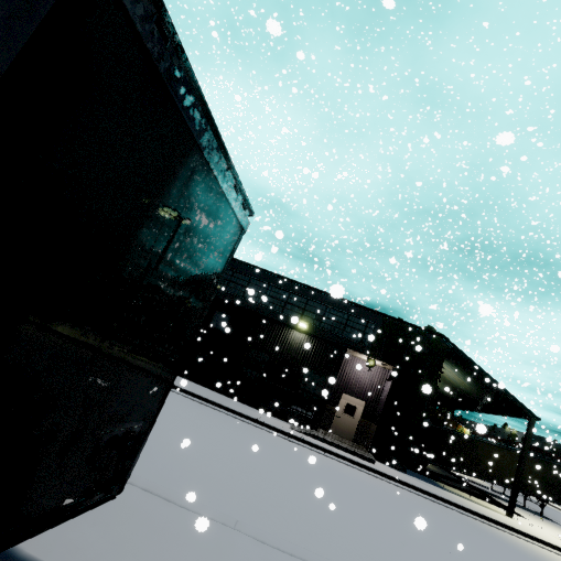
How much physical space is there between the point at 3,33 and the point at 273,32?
285 centimetres

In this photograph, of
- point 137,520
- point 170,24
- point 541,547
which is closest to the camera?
point 170,24

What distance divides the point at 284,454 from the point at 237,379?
8.65 m

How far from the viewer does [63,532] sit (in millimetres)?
3656

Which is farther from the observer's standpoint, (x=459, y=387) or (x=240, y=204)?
(x=459, y=387)

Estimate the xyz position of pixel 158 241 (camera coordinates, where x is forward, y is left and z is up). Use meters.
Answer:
(2.42, 0.80, 0.25)

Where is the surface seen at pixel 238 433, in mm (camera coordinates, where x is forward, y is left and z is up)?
(13031, 1538, -5752)

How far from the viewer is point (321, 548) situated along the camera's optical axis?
6.09m

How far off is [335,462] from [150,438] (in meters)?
9.32

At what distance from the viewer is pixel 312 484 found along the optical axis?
10.0 meters

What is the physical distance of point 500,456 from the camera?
2462 centimetres

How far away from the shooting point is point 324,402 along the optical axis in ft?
64.4

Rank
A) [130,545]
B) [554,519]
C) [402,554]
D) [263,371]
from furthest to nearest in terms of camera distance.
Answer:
[554,519] > [263,371] > [402,554] > [130,545]

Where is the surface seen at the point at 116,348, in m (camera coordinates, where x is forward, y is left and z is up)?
(2.37, 1.06, -0.45)

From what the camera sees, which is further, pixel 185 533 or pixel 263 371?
pixel 263 371

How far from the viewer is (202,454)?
890 cm

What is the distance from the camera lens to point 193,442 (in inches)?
381

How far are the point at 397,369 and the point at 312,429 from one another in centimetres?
591

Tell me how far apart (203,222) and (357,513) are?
9394mm

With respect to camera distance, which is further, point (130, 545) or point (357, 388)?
point (357, 388)

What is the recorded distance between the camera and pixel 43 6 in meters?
1.37

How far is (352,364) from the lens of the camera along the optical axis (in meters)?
22.0

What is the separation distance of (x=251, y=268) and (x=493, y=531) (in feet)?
58.4
